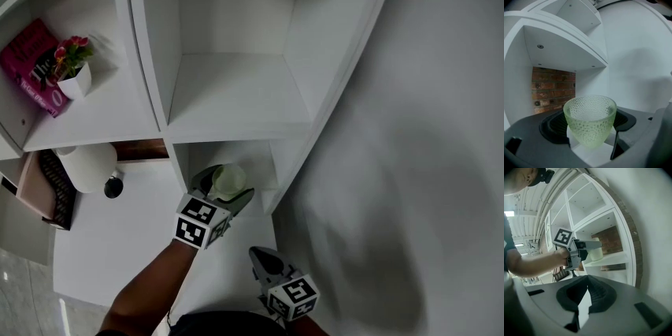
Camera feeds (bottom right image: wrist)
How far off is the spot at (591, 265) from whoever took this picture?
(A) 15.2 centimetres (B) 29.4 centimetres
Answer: (B) 29.4 centimetres
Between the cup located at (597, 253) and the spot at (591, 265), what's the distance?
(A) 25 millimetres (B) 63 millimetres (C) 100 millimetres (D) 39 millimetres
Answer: (C) 100 millimetres
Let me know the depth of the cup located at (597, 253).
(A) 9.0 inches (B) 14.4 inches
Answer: (A) 9.0 inches
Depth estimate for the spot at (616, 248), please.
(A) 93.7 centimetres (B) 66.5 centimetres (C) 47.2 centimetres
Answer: (C) 47.2 centimetres
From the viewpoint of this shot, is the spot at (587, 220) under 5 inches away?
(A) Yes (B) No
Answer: (B) No
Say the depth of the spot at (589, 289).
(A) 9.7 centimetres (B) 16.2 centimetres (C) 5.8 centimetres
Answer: (A) 9.7 centimetres
